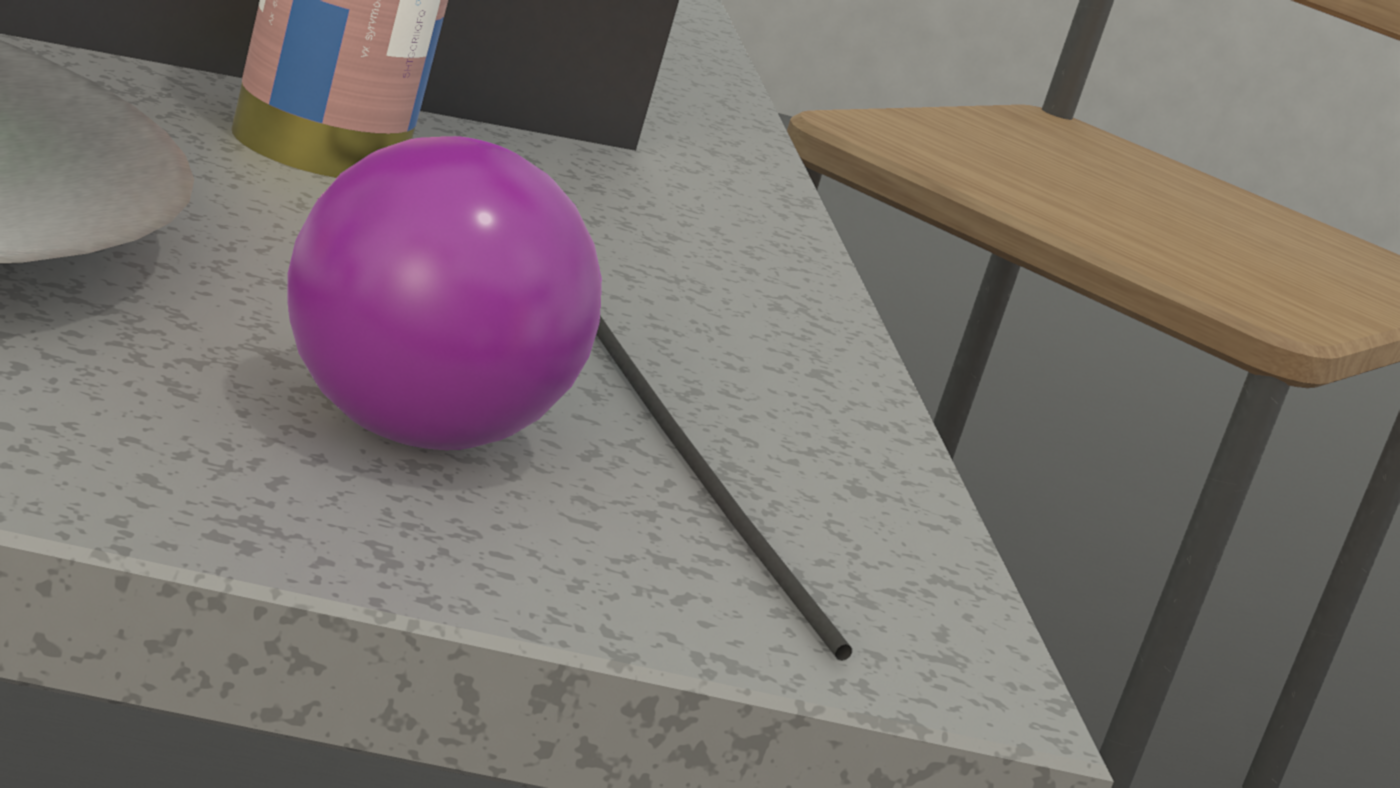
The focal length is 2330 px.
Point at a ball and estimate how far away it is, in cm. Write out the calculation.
Pixel: (444, 293)
Edges: (333, 182), (554, 403)
Size in pixels = sqrt((554 - 333)^2 + (403 - 182)^2) = 313 px
Physical size ≈ 6.4 cm
Distance = focal length * physical size / size in pixels = 2330 * 6.4 / 313 = 47.6 cm
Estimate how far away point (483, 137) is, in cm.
75.7
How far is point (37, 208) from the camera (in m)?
0.55
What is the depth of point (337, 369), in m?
0.48
